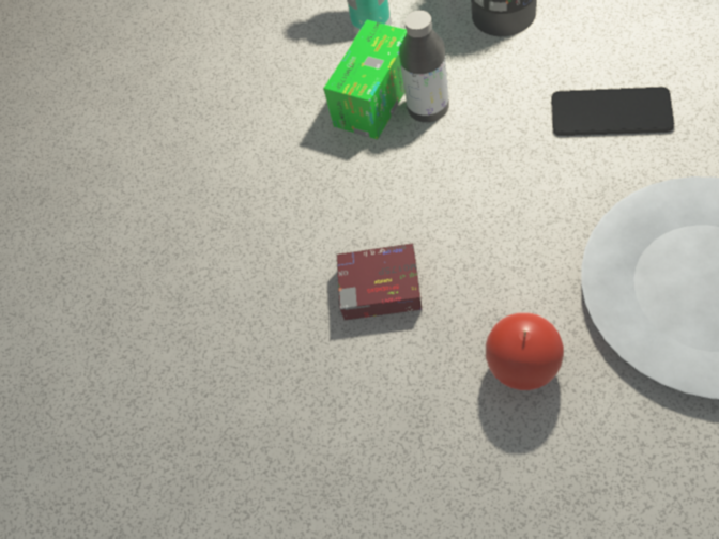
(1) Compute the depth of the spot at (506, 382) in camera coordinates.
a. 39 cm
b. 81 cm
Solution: b
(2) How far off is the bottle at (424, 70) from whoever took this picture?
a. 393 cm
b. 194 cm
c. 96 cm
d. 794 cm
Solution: c
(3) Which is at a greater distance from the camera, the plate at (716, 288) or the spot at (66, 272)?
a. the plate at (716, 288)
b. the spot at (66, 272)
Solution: b
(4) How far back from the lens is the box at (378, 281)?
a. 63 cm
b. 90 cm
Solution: b
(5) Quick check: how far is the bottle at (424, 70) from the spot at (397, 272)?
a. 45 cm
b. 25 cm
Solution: b
